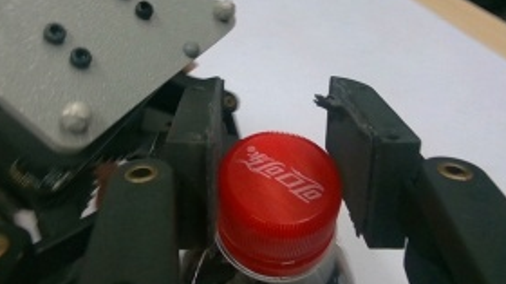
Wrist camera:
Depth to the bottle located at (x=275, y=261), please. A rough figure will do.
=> ~0.09 m
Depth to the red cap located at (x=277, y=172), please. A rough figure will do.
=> ~0.08 m
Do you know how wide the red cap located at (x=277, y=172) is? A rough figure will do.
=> ~0.03 m
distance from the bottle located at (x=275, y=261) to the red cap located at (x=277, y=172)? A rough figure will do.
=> ~0.03 m
